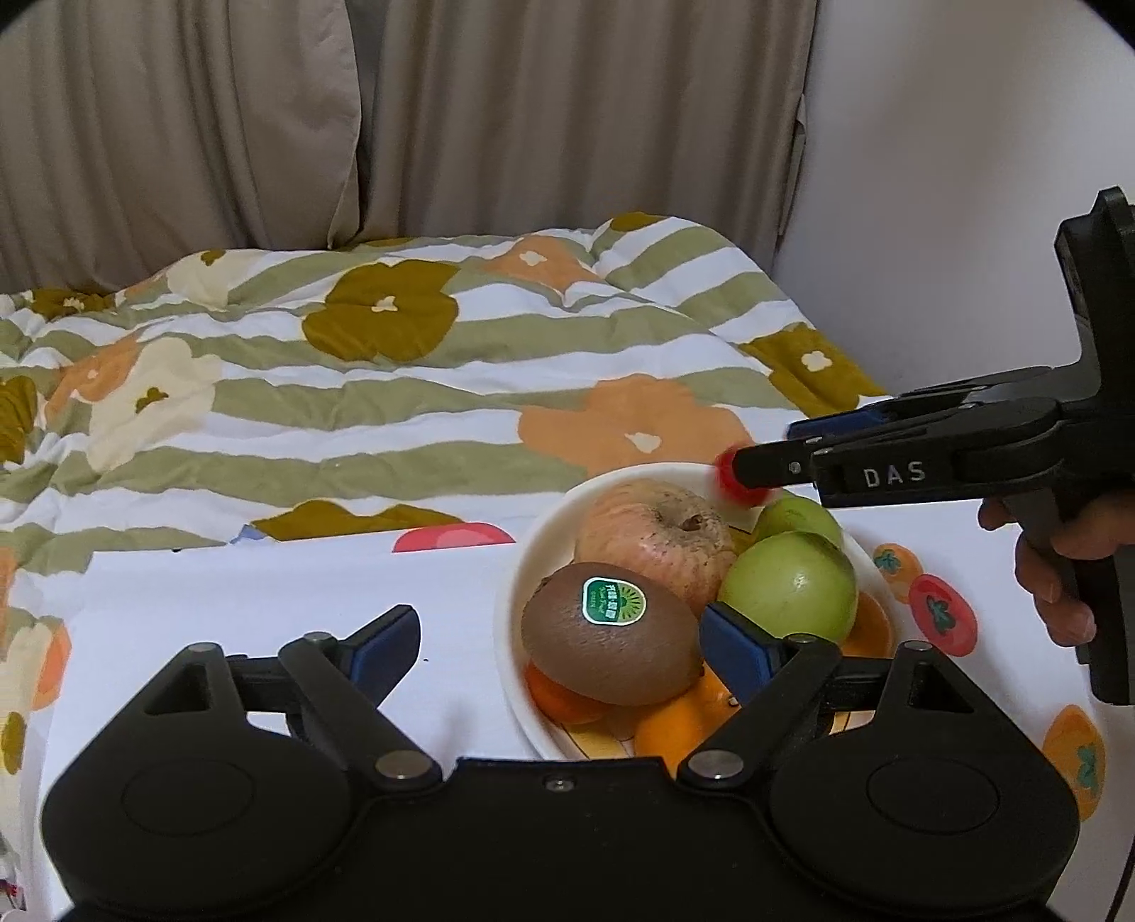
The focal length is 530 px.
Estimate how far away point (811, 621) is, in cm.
17.0
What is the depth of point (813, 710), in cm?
7.7
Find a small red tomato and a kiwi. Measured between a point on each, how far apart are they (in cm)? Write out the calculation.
Small red tomato: pixel (943, 615), depth ≈ 26.7 cm
Kiwi: pixel (604, 632), depth ≈ 16.5 cm
Gap in the image plane ≈ 23.5 cm
Depth gap = 26.7 − 16.5 = 10.2 cm
Straight-line distance = √(gap in the image plane² + depth gap²) = √(23.5² + 10.2²) = 25.6 cm
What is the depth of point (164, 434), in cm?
57.3
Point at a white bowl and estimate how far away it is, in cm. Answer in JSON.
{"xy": [550, 545], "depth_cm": 25.3}
